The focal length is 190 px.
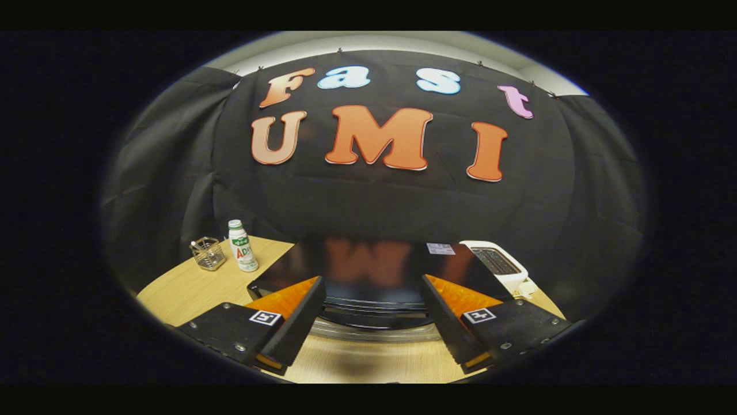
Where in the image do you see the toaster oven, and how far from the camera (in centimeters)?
(368, 271), 25.9 centimeters

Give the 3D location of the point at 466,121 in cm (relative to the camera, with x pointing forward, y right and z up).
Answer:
(61.8, 38.7, 44.6)

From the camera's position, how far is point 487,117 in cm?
59.5

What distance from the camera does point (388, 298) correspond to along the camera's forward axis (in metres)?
0.199

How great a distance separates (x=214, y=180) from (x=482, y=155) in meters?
1.380

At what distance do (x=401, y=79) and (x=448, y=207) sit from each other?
677 mm

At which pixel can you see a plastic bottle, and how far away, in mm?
[243, 246], 422 mm

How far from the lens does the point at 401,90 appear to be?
2.001 ft

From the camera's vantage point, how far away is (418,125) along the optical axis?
0.654 meters

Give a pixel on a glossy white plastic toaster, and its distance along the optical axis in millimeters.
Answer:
(500, 263), 368 millimeters

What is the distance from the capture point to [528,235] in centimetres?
72.3

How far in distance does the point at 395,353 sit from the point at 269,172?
93.3 cm

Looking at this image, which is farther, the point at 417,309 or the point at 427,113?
the point at 427,113

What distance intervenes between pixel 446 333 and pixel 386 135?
0.746 meters

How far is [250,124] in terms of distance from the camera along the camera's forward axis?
2.322 ft

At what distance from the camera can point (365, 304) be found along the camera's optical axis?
7.32 inches

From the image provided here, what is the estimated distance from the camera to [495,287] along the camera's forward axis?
21.2 centimetres

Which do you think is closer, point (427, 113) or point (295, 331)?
point (295, 331)

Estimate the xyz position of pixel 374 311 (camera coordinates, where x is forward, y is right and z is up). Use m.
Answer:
(0.178, 0.001, -0.119)

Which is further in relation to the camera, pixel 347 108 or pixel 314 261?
pixel 347 108
